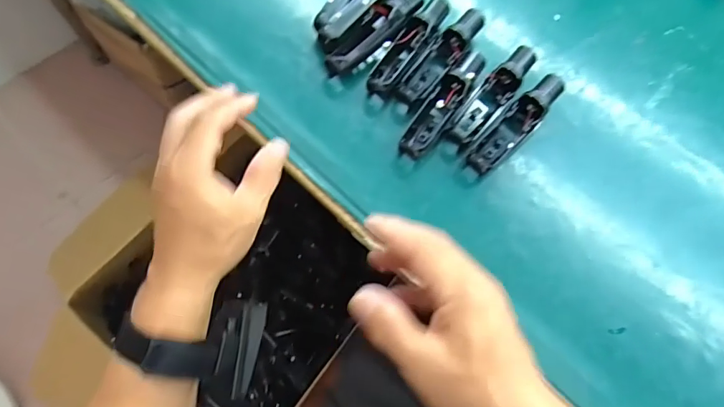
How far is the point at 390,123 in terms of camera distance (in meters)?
0.432

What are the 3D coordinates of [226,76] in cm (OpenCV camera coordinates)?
(-12.7, -11.9, 43.4)

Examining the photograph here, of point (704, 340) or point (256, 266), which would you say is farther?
point (256, 266)

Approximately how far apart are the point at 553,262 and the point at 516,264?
0.102 feet

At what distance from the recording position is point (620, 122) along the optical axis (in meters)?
0.433

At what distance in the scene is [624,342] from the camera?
1.162 ft

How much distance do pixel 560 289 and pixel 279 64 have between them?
1.080ft

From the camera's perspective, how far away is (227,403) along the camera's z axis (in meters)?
0.787

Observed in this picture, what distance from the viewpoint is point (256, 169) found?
0.335 meters

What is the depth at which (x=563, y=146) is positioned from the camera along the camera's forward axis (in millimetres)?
428

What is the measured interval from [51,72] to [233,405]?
111.2cm

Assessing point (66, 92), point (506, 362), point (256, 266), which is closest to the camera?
point (506, 362)

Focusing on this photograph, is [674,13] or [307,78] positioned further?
[674,13]

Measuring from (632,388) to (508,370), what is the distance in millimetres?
170

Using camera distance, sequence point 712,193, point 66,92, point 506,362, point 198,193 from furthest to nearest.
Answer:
1. point 66,92
2. point 712,193
3. point 198,193
4. point 506,362

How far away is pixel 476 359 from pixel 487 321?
0.84 inches

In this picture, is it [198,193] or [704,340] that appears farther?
[704,340]

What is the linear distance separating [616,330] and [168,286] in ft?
1.113

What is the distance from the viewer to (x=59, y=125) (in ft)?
4.518

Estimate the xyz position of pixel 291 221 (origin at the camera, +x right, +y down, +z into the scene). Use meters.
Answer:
(-0.133, 0.033, 0.863)

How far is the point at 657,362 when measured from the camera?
1.143 ft

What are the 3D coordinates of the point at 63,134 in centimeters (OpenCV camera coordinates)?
(-88.2, -20.4, 138.4)

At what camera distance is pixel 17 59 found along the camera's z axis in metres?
1.283
